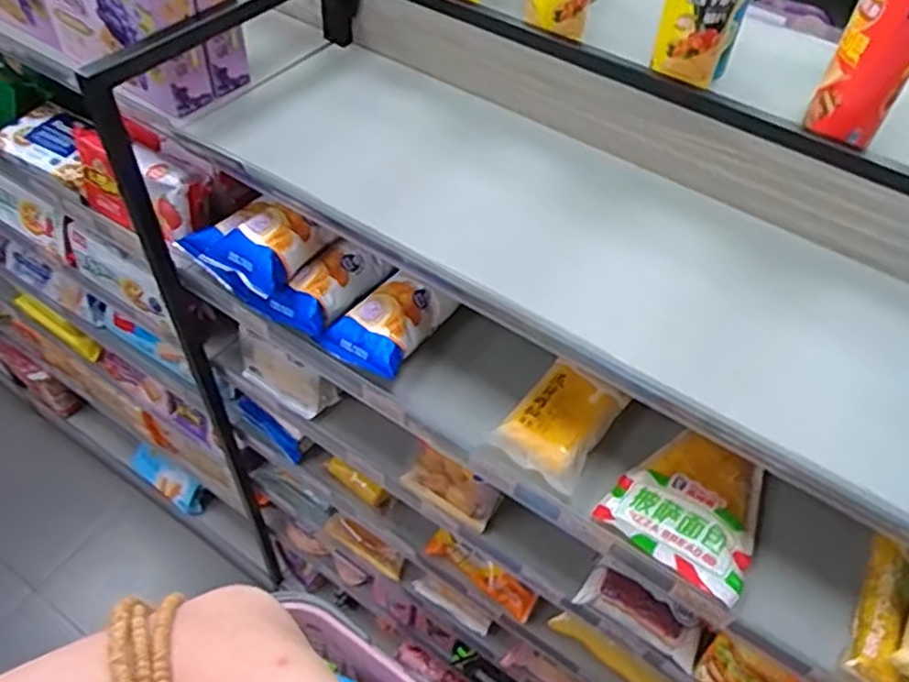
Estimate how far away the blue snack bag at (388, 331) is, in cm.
78.4
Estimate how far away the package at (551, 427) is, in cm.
72.5
